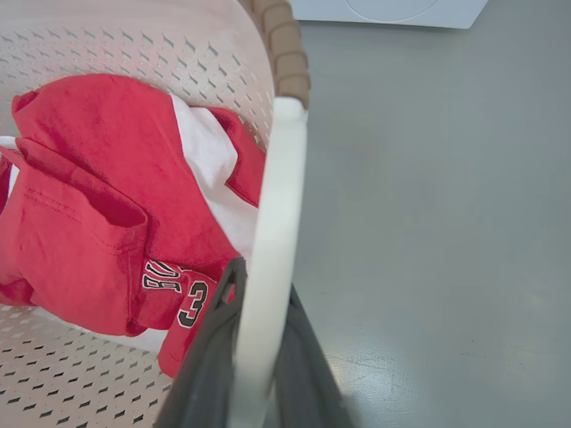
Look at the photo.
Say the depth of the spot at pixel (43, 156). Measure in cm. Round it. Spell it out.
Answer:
sixteen centimetres
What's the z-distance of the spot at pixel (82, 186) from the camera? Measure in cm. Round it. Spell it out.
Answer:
sixteen centimetres
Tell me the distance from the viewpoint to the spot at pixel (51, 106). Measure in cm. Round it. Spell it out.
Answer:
sixteen centimetres
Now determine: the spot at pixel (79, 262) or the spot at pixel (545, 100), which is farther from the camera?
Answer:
the spot at pixel (545, 100)
